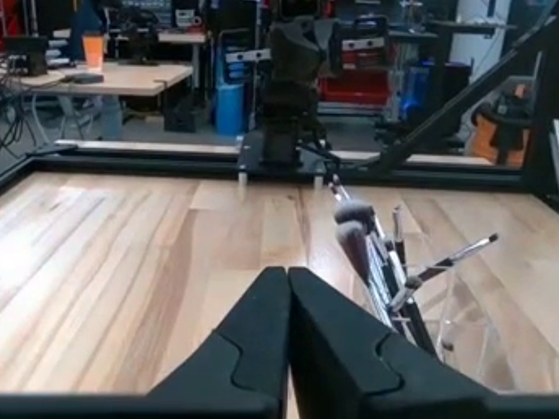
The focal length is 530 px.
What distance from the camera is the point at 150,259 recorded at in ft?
1.718

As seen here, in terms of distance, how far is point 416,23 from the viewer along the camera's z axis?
3.830 meters

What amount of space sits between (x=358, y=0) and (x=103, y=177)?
11.806 ft

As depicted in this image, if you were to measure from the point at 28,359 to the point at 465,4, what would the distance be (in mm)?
4123

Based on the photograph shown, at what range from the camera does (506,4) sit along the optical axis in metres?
3.924

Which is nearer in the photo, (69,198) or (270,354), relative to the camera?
(270,354)

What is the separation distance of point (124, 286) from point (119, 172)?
1.091 feet

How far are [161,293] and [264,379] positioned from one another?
0.420m

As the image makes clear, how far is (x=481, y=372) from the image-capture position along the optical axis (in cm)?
39.3

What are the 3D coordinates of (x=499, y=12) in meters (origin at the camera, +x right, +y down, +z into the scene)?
(1.606, -1.448, 3.942)

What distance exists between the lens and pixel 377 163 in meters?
0.768

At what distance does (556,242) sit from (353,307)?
61.6 centimetres

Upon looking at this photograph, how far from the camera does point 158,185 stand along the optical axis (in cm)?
72.2

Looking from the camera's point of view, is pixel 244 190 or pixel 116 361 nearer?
pixel 116 361

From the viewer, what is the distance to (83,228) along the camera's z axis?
0.581m

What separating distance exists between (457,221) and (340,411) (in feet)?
2.061

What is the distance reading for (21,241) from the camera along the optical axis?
54.1cm

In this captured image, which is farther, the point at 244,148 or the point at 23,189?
the point at 244,148

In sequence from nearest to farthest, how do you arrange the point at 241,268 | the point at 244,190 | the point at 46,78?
the point at 241,268 → the point at 244,190 → the point at 46,78

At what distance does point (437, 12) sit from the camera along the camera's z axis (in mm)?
3882

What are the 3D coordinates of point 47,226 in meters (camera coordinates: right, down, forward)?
(-0.263, 0.019, 0.580)

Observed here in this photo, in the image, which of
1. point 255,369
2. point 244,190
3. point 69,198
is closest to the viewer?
point 255,369

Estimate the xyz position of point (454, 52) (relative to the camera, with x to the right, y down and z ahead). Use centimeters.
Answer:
(125.6, -113.6, 388.2)
